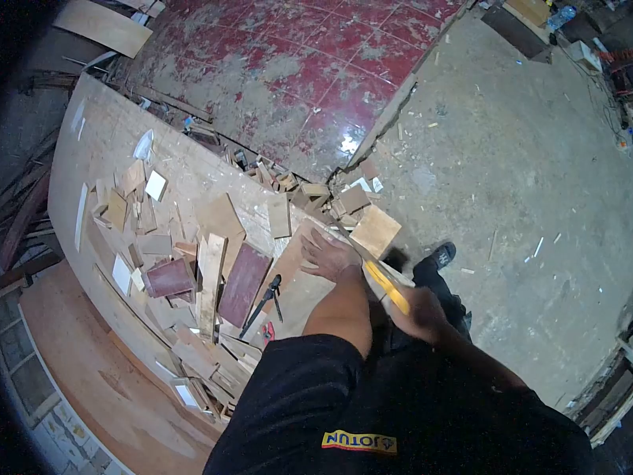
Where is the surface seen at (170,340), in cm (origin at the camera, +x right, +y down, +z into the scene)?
(-59.8, 39.3, 78.2)

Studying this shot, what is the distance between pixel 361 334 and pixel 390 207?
109.2cm

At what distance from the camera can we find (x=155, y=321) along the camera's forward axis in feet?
2.59

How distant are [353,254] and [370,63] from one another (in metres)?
1.05

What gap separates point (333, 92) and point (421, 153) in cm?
57.2

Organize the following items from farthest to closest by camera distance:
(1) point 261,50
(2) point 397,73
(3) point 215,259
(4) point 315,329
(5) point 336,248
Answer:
(1) point 261,50
(2) point 397,73
(3) point 215,259
(5) point 336,248
(4) point 315,329

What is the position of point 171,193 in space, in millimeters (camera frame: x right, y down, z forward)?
(-494, -148, 705)

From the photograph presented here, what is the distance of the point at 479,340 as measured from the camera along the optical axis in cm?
136.4

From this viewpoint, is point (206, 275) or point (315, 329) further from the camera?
point (206, 275)

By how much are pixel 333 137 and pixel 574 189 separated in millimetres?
1805

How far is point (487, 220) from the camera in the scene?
3.834ft

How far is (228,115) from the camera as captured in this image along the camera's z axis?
1.23 meters

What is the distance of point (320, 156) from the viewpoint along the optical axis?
1183 mm

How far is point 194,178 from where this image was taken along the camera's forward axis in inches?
26.83

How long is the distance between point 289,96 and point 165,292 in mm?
1084

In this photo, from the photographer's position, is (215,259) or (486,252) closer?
(215,259)

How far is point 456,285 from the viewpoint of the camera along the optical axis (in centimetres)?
130.1

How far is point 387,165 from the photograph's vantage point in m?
1.23

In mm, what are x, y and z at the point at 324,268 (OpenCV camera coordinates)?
(18, 76, 596)

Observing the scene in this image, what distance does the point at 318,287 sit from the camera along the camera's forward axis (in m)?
0.64

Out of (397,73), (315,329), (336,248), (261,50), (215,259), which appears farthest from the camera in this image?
(261,50)

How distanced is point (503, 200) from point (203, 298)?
1.59 meters
